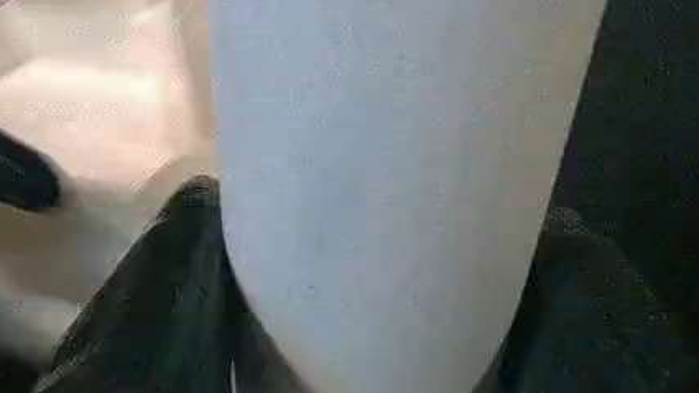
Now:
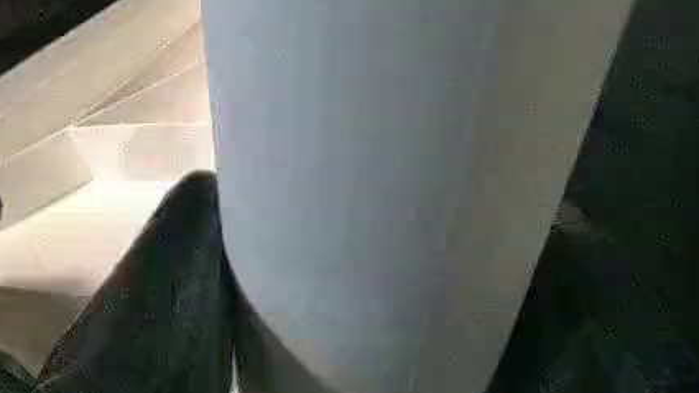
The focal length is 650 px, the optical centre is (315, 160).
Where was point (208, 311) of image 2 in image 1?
on the gripper
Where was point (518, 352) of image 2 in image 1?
on the gripper
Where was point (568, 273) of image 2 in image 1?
on the gripper
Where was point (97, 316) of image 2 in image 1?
on the gripper
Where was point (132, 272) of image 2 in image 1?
on the gripper
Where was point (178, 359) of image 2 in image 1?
on the gripper
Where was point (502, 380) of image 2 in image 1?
on the gripper
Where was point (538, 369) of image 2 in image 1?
on the gripper
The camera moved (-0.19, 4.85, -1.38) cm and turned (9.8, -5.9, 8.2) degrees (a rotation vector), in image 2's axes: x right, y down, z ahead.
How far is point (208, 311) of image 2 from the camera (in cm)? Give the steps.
Match in image 1: it moves with the camera, so can't triangulate
Estimated depth ≈ 6.7 cm
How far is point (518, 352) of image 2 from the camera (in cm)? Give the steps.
Match in image 1: it moves with the camera, so can't triangulate
Estimated depth ≈ 7.8 cm
